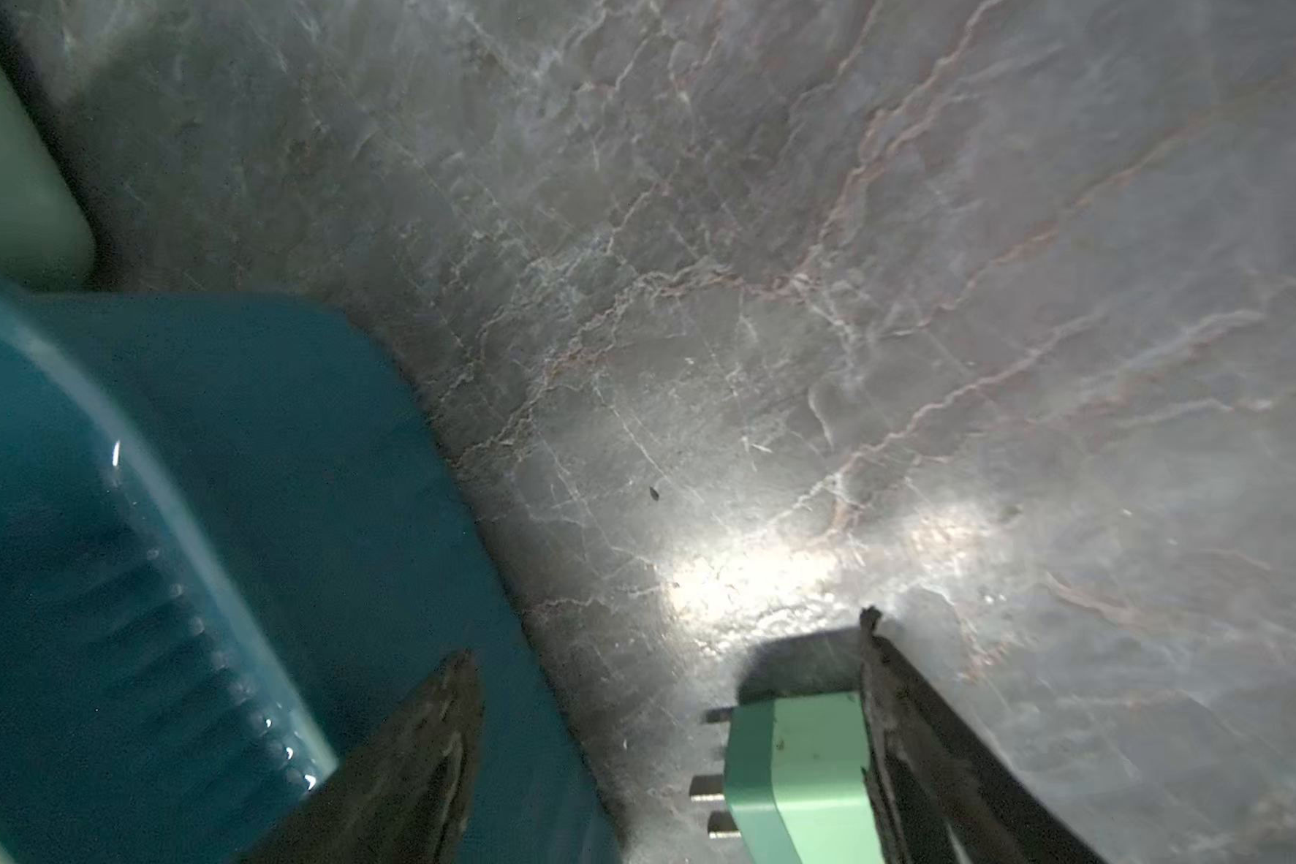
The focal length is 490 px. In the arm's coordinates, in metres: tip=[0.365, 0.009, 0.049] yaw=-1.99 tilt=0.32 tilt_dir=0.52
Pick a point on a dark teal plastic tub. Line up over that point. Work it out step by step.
Dark teal plastic tub: at (149, 715)
Where the gripper would land: (704, 574)
Gap right in the picture ≈ -0.183 m
Gap up in the picture ≈ -0.064 m
Picture right, in the arm's axes = (cos(yaw), sin(yaw)) = (cos(-1.99), sin(-1.99)) = (-0.407, -0.913)
Picture up, in the arm's axes = (-sin(yaw), cos(yaw)) = (0.913, -0.407)
Move = gap right × picture right + gap up × picture up = -0.183 × (-0.407, -0.913) + (-0.064) × (0.913, -0.407) = (0.016, 0.193) m
Goal = tip + move = (0.365, 0.009) + (0.016, 0.193) = (0.381, 0.202) m
Length of the move = √(0.016² + 0.193²) = 0.194 m
Lined up before the move (within 0.02 m)? 0.194 ≥ 0.02, so no
